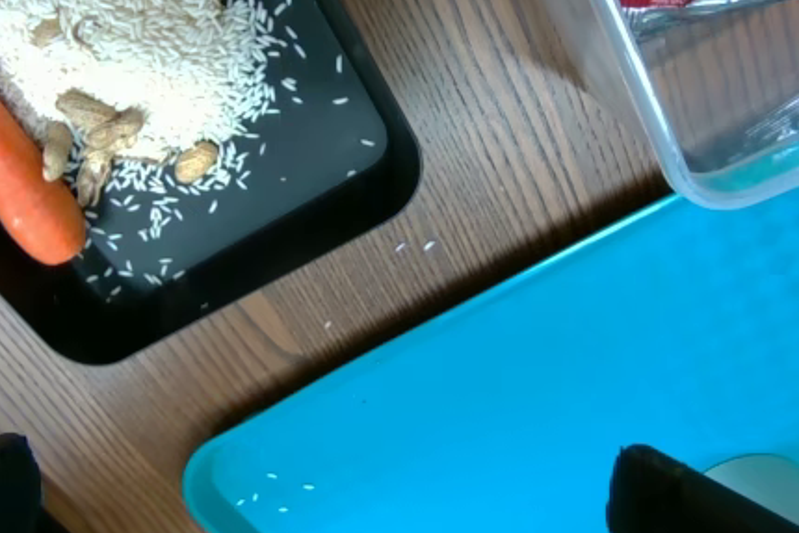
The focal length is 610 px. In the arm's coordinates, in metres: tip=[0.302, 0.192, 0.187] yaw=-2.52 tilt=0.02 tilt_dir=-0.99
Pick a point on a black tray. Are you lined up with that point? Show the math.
Black tray: pixel (329, 184)
Where the gripper would land: (324, 145)
Offset right in the picture ~ 0.003 m
Offset up in the picture ~ -0.018 m
Picture right, in the arm's axes = (cos(yaw), sin(yaw)) = (cos(-2.52), sin(-2.52)) = (-0.813, -0.582)
Picture up, in the arm's axes = (-sin(yaw), cos(yaw)) = (0.582, -0.813)
Move = offset right * picture right + offset up * picture up = 0.003 * (-0.813, -0.582) + (-0.018) * (0.582, -0.813) = (-0.013, 0.013) m
New position = tip + move = (0.302, 0.192) + (-0.013, 0.013) = (0.289, 0.205) m
Length of the move = sqrt((-0.013)**2 + 0.013**2) = 0.018 m
Lined up (within 0.02 m)? 0.018 < 0.02, so yes
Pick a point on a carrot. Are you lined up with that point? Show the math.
Carrot: pixel (36, 207)
Where the gripper would land: (324, 145)
Offset right in the picture ~ -0.122 m
Offset up in the picture ~ -0.021 m
Picture right, in the arm's axes = (cos(yaw), sin(yaw)) = (cos(-2.52), sin(-2.52)) = (-0.813, -0.582)
Picture up, in the arm's axes = (-sin(yaw), cos(yaw)) = (0.582, -0.813)
Move = offset right * picture right + offset up * picture up = -0.122 * (-0.813, -0.582) + (-0.021) * (0.582, -0.813) = (0.087, 0.088) m
New position = tip + move = (0.302, 0.192) + (0.087, 0.088) = (0.389, 0.280) m
Length of the move = sqrt(0.087**2 + 0.088**2) = 0.124 m
Lined up (within 0.02 m)? 0.124 >= 0.02, so no
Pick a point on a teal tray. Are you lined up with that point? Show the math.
Teal tray: pixel (705, 337)
Where the gripper would land: (324, 145)
Offset right in the picture ~ 0.200 m
Offset up in the picture ~ -0.097 m
Picture right, in the arm's axes = (cos(yaw), sin(yaw)) = (cos(-2.52), sin(-2.52)) = (-0.813, -0.582)
Picture up, in the arm's axes = (-sin(yaw), cos(yaw)) = (0.582, -0.813)
Move = offset right * picture right + offset up * picture up = 0.200 * (-0.813, -0.582) + (-0.097) * (0.582, -0.813) = (-0.219, -0.038) m
New position = tip + move = (0.302, 0.192) + (-0.219, -0.038) = (0.083, 0.154) m
Length of the move = sqrt((-0.219)**2 + (-0.038)**2) = 0.222 m
Lined up (within 0.02 m)? 0.222 >= 0.02, so no
